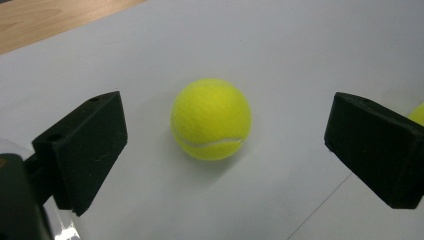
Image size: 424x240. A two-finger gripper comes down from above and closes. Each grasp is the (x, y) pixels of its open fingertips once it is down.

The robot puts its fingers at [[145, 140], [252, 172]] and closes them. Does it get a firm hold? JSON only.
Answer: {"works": false, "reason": "slips"}

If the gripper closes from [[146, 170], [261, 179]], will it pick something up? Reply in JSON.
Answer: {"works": false, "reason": "misses"}

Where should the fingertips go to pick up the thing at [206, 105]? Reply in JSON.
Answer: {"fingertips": [[159, 107], [259, 138]]}

